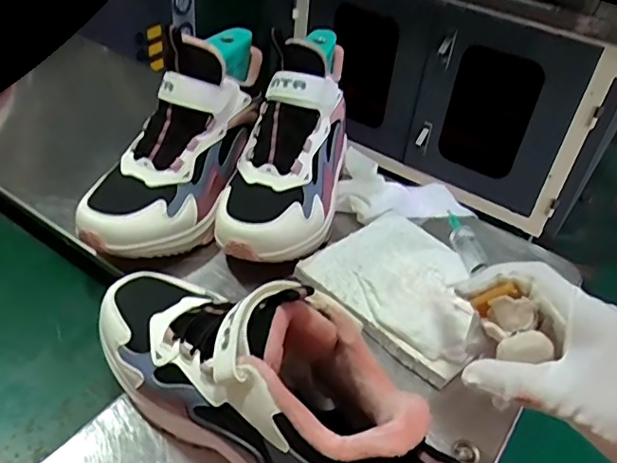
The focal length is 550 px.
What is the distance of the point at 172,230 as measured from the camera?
1.570ft

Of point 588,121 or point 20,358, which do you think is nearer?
point 20,358

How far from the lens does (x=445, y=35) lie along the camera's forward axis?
148.1cm

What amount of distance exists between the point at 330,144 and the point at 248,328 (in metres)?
0.299

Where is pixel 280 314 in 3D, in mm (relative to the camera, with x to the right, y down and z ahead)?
(-14, 41, 275)

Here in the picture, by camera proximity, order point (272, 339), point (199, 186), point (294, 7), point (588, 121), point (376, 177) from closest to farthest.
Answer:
point (272, 339), point (199, 186), point (376, 177), point (588, 121), point (294, 7)

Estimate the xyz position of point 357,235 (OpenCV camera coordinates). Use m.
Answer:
(0.046, 0.004, 0.516)

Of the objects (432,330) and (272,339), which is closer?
(272,339)

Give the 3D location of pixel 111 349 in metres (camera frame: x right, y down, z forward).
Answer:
(-0.132, 0.079, 0.371)

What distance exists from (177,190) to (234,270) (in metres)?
0.087

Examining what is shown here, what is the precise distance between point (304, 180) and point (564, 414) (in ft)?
0.957

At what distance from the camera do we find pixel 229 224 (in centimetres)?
45.9

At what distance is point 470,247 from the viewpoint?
365mm

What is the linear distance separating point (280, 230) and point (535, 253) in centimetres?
26.1

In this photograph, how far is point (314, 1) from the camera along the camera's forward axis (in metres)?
1.669

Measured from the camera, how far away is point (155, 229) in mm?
471

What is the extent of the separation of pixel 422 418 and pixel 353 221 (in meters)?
0.315

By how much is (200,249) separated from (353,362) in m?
0.253

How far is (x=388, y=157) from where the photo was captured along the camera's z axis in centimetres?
185.2

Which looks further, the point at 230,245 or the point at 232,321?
the point at 230,245

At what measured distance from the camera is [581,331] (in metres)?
0.294

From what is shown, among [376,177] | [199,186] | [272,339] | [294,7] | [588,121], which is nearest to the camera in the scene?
[272,339]

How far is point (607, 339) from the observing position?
0.296m
